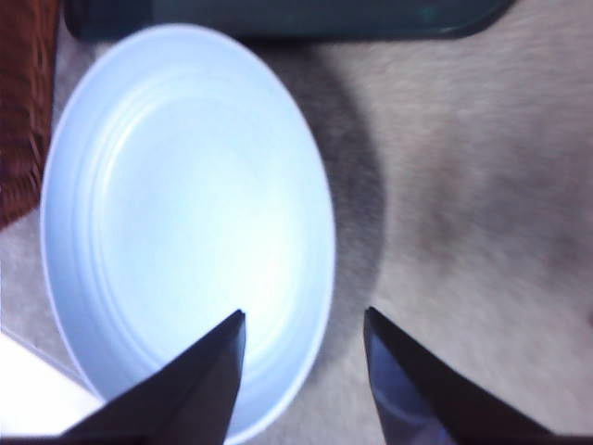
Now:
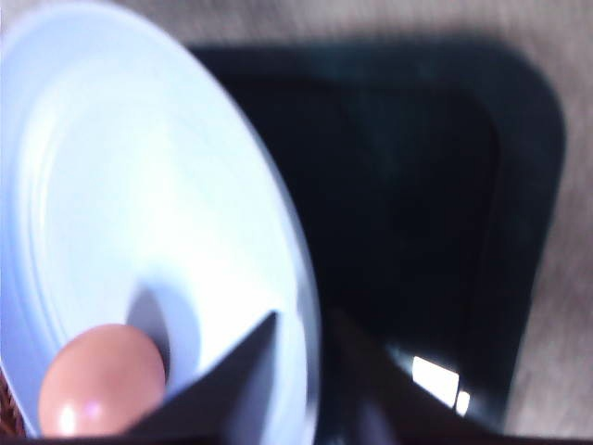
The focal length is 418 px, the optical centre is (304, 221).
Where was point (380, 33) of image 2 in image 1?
out of view
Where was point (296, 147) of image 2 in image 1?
out of view
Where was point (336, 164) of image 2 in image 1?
out of view
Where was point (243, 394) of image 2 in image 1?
on the gripper
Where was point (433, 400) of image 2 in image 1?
on the gripper
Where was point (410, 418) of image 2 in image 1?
on the gripper
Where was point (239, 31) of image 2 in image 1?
out of view
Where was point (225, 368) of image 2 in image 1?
on the gripper
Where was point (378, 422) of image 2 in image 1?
on the gripper
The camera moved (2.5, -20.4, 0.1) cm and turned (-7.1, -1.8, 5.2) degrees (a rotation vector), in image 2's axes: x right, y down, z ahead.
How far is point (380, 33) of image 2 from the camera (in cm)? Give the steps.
In image 1: out of view, so can't triangulate
Depth ≈ 10.6 cm
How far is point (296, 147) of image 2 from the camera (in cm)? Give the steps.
In image 1: out of view, so can't triangulate
Depth ≈ 12.6 cm
